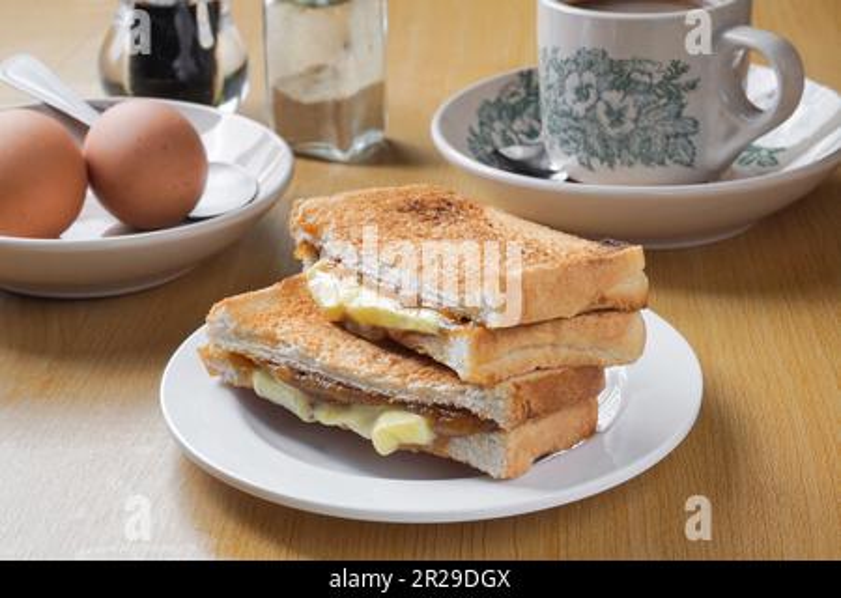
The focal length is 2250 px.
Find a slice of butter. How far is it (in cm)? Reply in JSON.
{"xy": [350, 417], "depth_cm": 70.6}
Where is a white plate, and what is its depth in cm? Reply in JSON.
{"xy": [427, 481], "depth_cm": 67.6}
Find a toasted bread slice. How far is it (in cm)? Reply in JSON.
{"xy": [380, 365], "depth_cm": 70.4}
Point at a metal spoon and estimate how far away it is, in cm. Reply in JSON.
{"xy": [529, 161], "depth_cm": 92.6}
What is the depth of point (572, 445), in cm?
69.8
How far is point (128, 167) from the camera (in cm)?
85.3
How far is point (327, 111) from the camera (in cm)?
97.1
